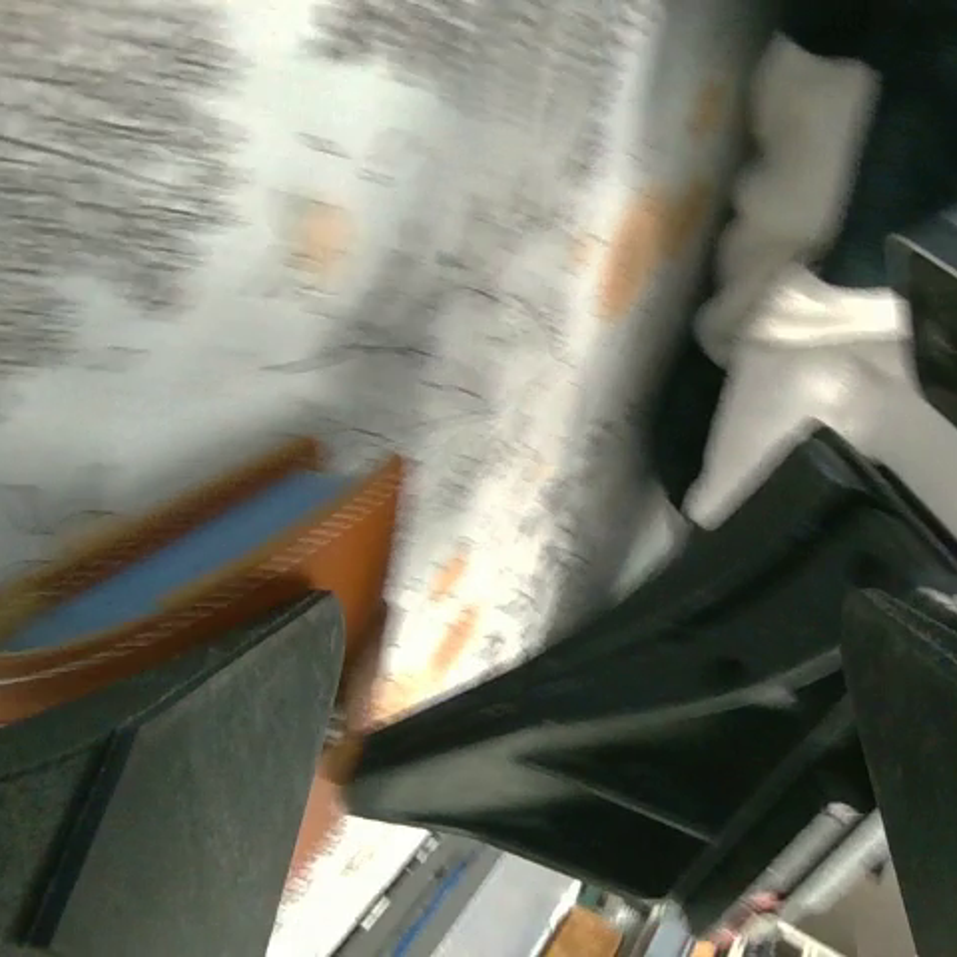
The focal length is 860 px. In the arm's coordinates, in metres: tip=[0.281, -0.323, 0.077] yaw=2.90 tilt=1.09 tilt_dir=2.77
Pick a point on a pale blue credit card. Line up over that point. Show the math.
Pale blue credit card: pixel (168, 567)
Going straight down, the gripper lands at: (310, 458)
Gap right in the picture ≈ -0.034 m
Gap up in the picture ≈ 0.015 m (measured in the arm's xy plane; from this camera angle, the point appears below the landing spot)
Picture right, in the arm's axes = (cos(yaw), sin(yaw)) = (cos(2.90), sin(2.90)) = (-0.971, 0.239)
Picture up, in the arm's axes = (-sin(yaw), cos(yaw)) = (-0.239, -0.971)
Move = gap right · picture right + gap up · picture up = -0.034 · (-0.971, 0.239) + 0.015 · (-0.239, -0.971) = (0.029, -0.023) m
New position = tip + move = (0.281, -0.323) + (0.029, -0.023) = (0.310, -0.346) m
Distance to move = √(0.029² + (-0.023)²) = 0.037 m
Lined up before moving (within 0.02 m)? 0.037 ≥ 0.02, so no
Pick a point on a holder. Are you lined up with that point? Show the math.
Holder: pixel (337, 539)
Going straight down, the gripper lands at: (310, 458)
Gap right in the picture ≈ -0.015 m (measured in the arm's xy plane; from this camera angle, the point appears right of the landing spot)
Gap up in the picture ≈ 0.009 m (measured in the arm's xy plane; from this camera angle, the point appears below the landing spot)
Picture right, in the arm's axes = (cos(yaw), sin(yaw)) = (cos(2.90), sin(2.90)) = (-0.971, 0.239)
Picture up, in the arm's axes = (-sin(yaw), cos(yaw)) = (-0.239, -0.971)
Move = gap right · picture right + gap up · picture up = -0.015 · (-0.971, 0.239) + 0.009 · (-0.239, -0.971) = (0.012, -0.012) m
New position = tip + move = (0.281, -0.323) + (0.012, -0.012) = (0.293, -0.335) m
Distance to move = √(0.012² + (-0.012)²) = 0.017 m
Lined up (within 0.02 m)? 0.017 < 0.02, so yes
